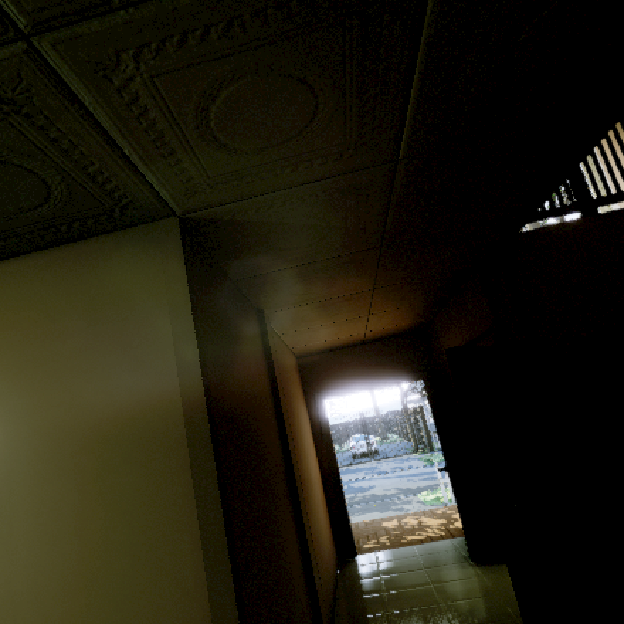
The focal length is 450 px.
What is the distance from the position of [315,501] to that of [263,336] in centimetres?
224

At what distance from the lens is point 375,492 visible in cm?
1708

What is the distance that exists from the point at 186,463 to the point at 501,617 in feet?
11.3

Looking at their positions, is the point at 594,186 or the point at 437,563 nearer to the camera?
the point at 594,186

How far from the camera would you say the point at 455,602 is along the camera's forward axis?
423cm

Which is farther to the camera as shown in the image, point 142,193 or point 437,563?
point 437,563

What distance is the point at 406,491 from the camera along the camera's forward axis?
16.2 metres

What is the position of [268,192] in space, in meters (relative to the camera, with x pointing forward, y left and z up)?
(2.01, 0.20, 0.53)

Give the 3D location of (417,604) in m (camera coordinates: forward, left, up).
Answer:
(4.31, -0.98, -2.75)

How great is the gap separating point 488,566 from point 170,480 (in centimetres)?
451

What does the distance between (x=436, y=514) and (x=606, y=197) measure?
5677 mm

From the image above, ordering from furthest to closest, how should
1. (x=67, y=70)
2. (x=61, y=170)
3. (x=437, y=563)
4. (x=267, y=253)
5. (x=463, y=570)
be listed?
1. (x=437, y=563)
2. (x=463, y=570)
3. (x=267, y=253)
4. (x=61, y=170)
5. (x=67, y=70)

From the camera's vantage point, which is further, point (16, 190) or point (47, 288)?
point (47, 288)

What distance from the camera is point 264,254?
268 cm

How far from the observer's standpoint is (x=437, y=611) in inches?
161

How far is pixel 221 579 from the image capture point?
167cm

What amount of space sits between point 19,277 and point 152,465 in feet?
3.57

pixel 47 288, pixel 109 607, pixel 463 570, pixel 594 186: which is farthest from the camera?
pixel 463 570

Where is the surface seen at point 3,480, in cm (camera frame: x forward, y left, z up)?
(181, 130, -71)

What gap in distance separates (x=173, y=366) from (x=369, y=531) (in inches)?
260

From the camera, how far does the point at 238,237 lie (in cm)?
238

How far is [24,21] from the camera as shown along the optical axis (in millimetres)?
1020

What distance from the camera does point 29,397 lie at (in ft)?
6.19
